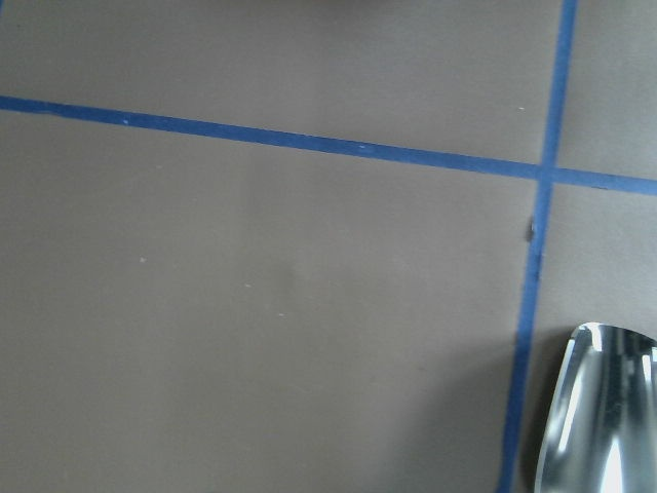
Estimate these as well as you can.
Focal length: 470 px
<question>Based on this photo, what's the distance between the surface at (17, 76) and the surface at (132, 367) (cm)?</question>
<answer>22 cm.</answer>
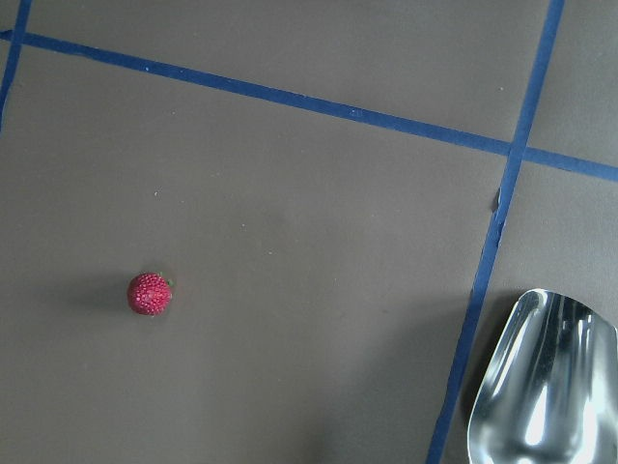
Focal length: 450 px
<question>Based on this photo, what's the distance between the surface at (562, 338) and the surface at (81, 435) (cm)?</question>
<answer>37 cm.</answer>
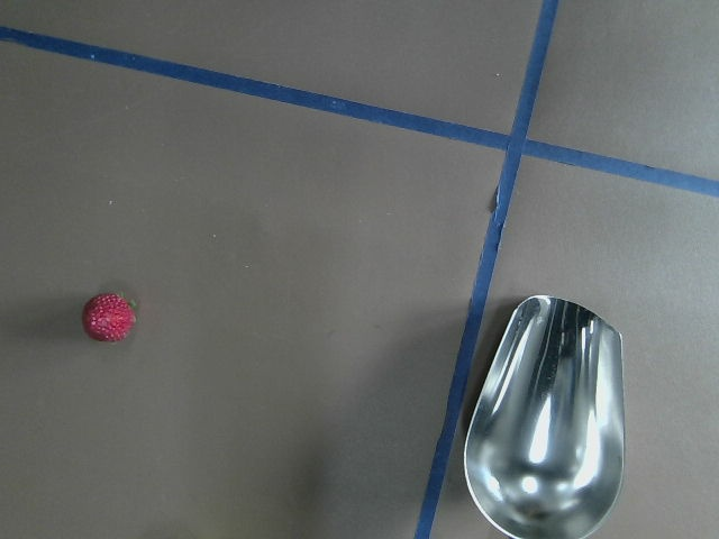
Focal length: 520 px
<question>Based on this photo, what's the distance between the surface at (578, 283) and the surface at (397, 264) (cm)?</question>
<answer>12 cm.</answer>
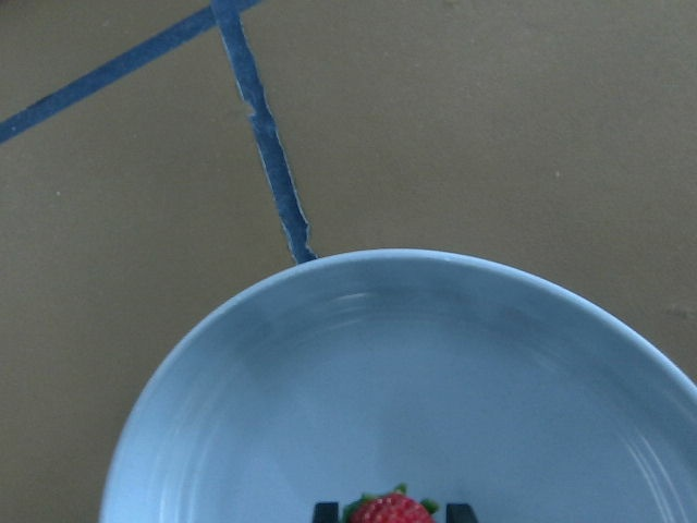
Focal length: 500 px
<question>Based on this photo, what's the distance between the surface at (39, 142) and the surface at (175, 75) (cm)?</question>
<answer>7 cm.</answer>
